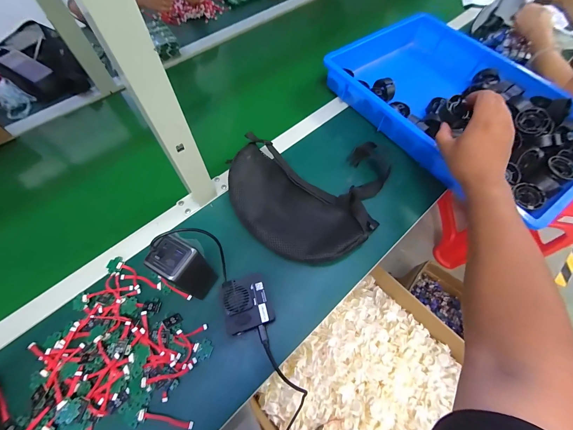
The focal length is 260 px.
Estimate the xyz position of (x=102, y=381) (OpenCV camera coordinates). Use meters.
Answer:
(-0.251, 0.227, 0.348)

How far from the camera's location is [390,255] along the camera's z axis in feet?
4.066

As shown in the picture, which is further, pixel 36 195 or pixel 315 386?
pixel 36 195

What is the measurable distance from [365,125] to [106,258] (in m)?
0.592

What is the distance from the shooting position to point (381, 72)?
711 millimetres

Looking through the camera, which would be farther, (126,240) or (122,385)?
(126,240)

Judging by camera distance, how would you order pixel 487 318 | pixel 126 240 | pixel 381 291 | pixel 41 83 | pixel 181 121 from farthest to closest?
1. pixel 381 291
2. pixel 41 83
3. pixel 126 240
4. pixel 181 121
5. pixel 487 318

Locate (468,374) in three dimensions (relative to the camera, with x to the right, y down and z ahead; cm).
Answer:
(19.4, 17.0, 27.2)

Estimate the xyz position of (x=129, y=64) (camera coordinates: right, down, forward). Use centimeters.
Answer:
(-15.6, -15.1, 25.5)

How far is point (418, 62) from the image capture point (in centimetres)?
71.7

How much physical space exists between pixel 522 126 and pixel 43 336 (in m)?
0.919

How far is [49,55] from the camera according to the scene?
2.177 ft

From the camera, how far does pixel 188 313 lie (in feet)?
1.333

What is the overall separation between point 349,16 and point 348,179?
91.8cm

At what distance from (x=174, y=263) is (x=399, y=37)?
808mm

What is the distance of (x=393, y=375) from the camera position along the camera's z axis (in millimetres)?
743

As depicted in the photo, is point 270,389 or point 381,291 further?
point 381,291

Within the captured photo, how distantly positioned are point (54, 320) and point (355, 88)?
71.7cm

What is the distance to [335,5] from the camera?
3.283ft

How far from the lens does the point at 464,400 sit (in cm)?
26.0

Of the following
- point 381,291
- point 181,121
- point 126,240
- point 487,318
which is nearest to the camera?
point 487,318

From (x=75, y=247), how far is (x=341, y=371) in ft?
4.057

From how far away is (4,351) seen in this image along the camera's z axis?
37.8cm
